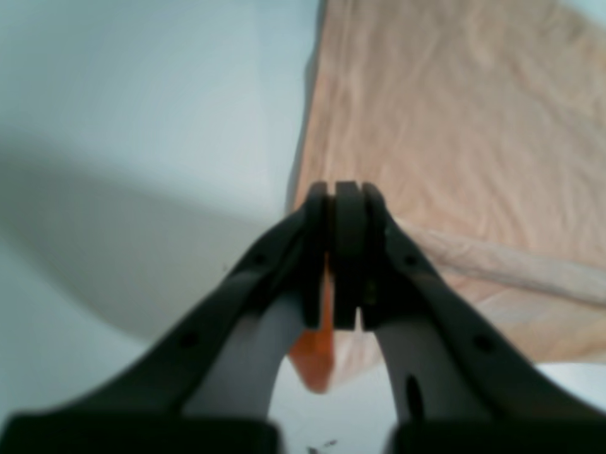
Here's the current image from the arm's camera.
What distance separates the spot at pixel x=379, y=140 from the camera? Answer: 249 mm
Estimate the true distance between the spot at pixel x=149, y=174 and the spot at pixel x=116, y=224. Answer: 34 mm
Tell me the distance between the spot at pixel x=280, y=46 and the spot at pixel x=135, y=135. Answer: 114 mm
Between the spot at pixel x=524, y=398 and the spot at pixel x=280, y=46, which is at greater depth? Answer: the spot at pixel x=280, y=46
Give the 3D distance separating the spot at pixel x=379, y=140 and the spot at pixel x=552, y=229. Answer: 174 mm
